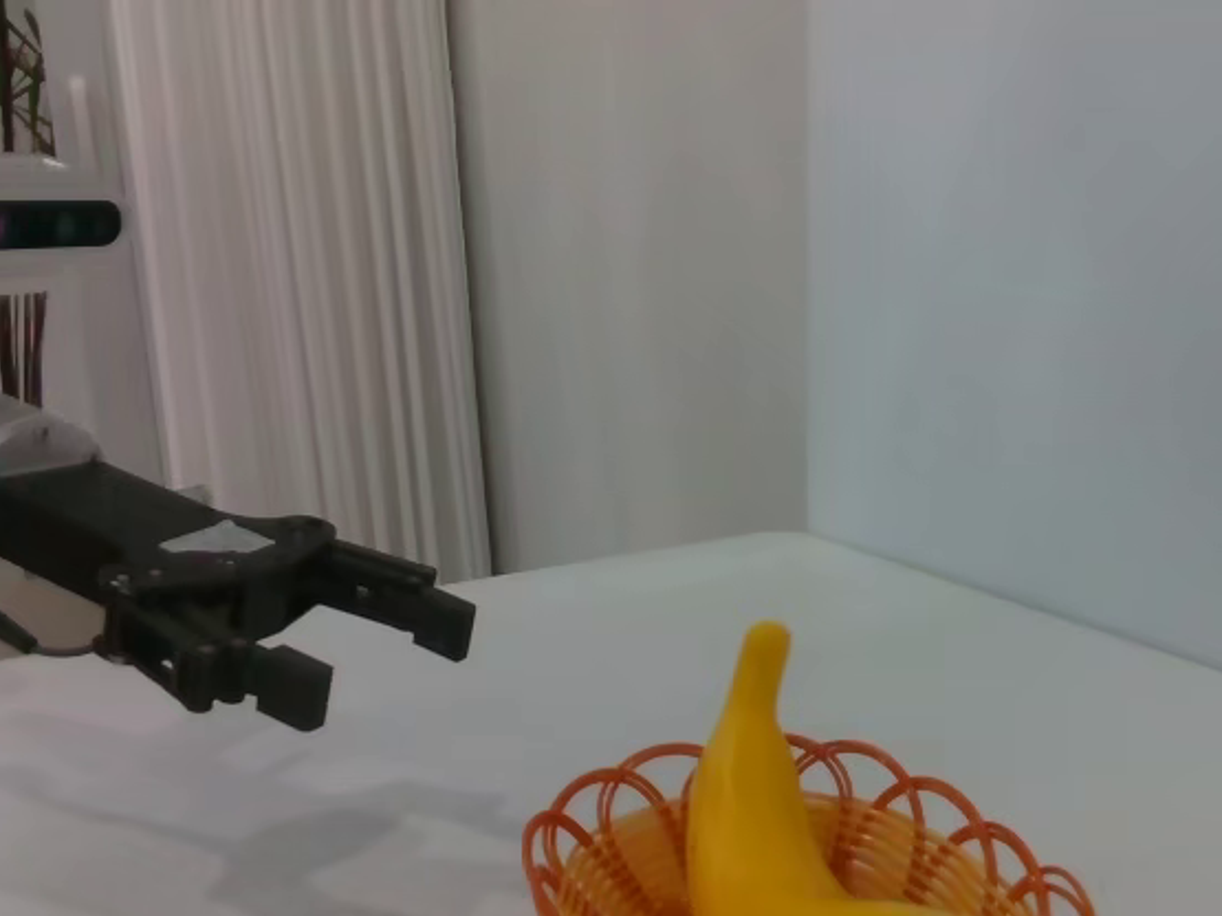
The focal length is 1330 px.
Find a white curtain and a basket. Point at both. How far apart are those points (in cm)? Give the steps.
White curtain: at (291, 265), depth ≈ 164.3 cm
Basket: at (608, 884), depth ≈ 39.4 cm
Difference across the image ≈ 62.5 cm
Depth difference = 164.3 - 39.4 = 124.9 cm
Straight-line distance = √(difference across the image² + depth difference²) = √(62.5² + 124.9²) = 139.7 cm
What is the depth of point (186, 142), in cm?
154.2
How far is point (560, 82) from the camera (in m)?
1.469
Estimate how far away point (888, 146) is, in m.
0.846
